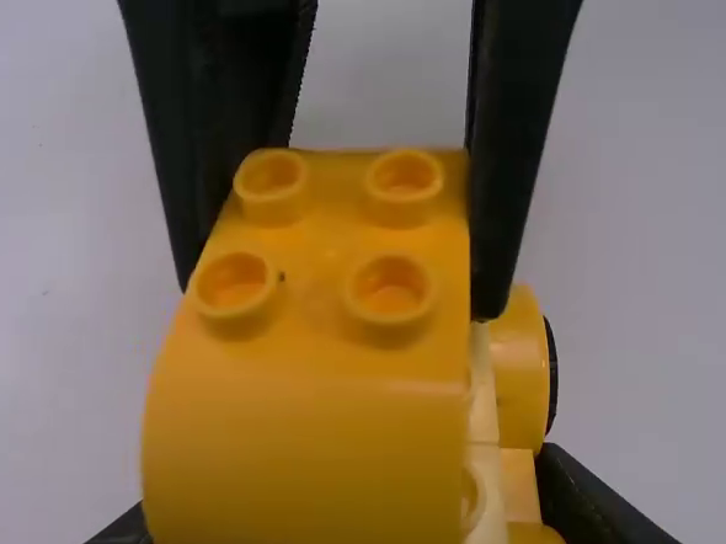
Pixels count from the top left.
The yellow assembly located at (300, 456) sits 5.4 centimeters from the gripper's fingertips.
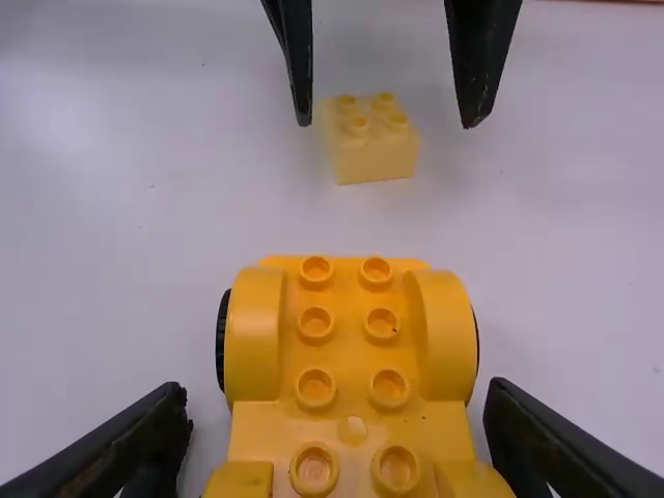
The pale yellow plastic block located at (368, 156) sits 10.1 centimeters from the gripper's fingertips.
